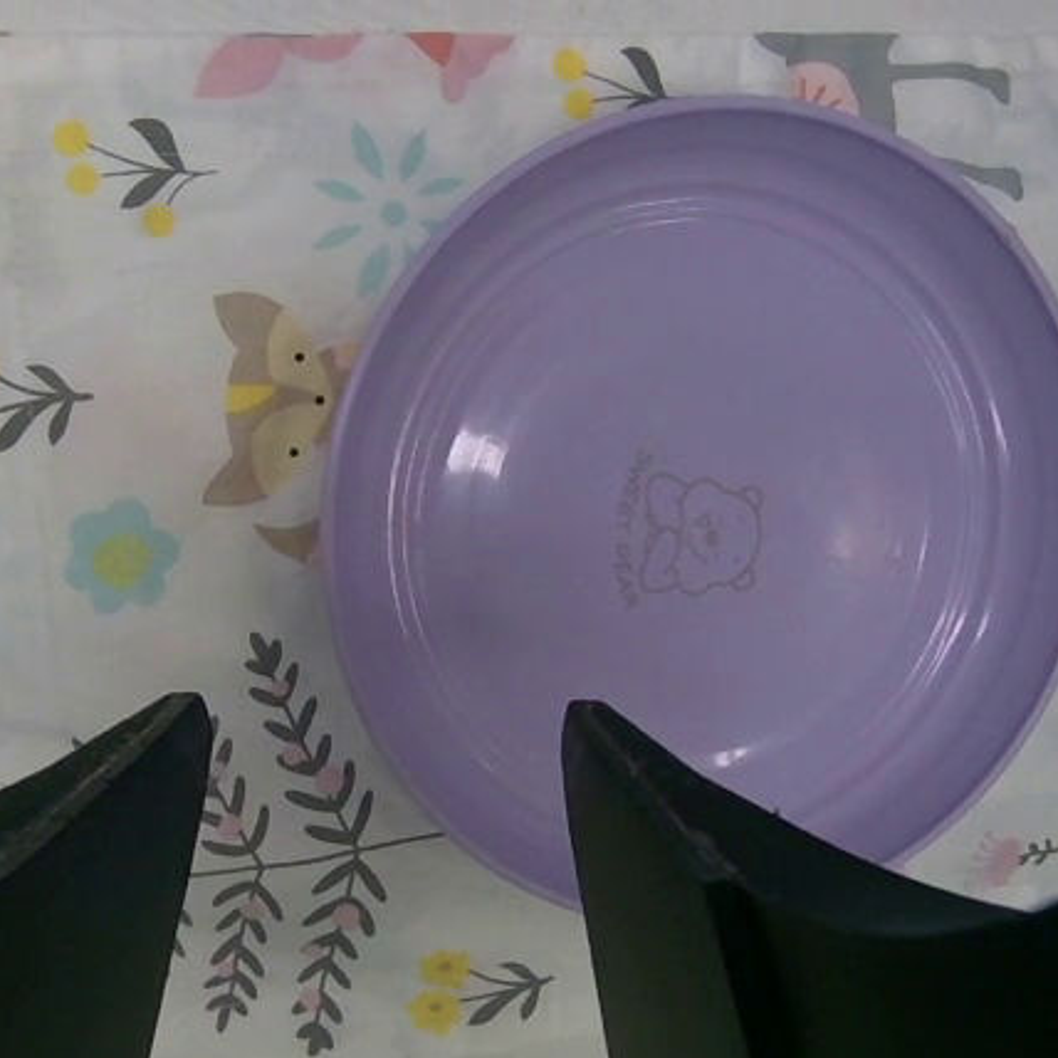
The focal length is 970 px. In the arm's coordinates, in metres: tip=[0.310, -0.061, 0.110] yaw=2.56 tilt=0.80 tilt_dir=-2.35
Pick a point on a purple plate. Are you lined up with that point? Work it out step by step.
Purple plate: pixel (713, 446)
Spot straight below the gripper: (331, 649)
Gap right in the image: about 0.100 m
Gap up in the image: about 0.049 m
Image right, in the arm's axes = (cos(yaw), sin(yaw)) = (cos(2.56), sin(2.56)) = (-0.836, 0.549)
Image up, in the arm's axes = (-sin(yaw), cos(yaw)) = (-0.549, -0.836)
Move = gap right * image right + gap up * image up = 0.100 * (-0.836, 0.549) + 0.049 * (-0.549, -0.836) = (-0.111, 0.014) m
Target = tip + move = (0.310, -0.061) + (-0.111, 0.014) = (0.199, -0.047) m
Length of the move = sqrt((-0.111)^2 + 0.014^2) = 0.112 m
Lined up (within 0.02 m)? 0.112 >= 0.02, so no
